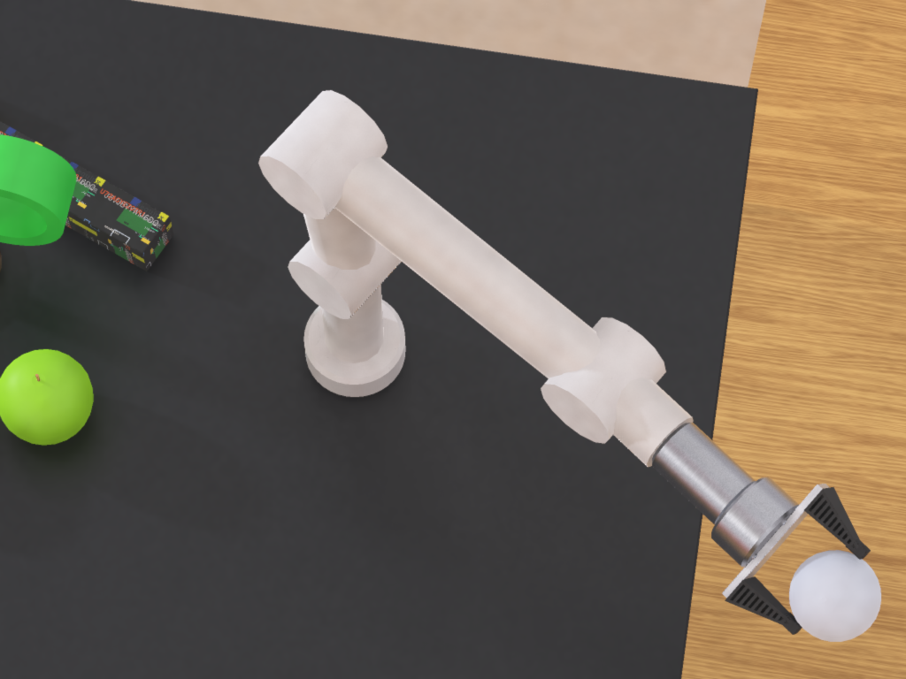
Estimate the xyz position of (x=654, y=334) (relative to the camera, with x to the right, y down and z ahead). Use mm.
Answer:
(173, -4, 2247)

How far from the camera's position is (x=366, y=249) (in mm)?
2025

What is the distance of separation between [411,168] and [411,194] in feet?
1.268

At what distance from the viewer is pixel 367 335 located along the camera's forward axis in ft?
7.066

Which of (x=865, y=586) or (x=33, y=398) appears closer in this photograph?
(x=865, y=586)

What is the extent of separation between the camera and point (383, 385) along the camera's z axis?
2.216m

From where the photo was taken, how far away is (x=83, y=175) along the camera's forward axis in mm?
2266

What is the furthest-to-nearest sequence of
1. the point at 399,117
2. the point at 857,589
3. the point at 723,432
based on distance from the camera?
the point at 723,432
the point at 399,117
the point at 857,589

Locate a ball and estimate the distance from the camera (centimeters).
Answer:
(834, 596), 187.8 centimeters

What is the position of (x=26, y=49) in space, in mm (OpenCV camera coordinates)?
(-383, -261, 2358)

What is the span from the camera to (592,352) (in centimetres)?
195.3

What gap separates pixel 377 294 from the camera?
2106mm

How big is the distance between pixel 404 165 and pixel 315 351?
0.690 ft

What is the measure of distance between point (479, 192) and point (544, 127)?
3.40 inches

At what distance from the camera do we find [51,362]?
2159 millimetres

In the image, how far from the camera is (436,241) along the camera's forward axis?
192.5cm

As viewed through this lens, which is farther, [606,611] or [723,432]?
[723,432]

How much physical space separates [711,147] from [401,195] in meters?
0.485
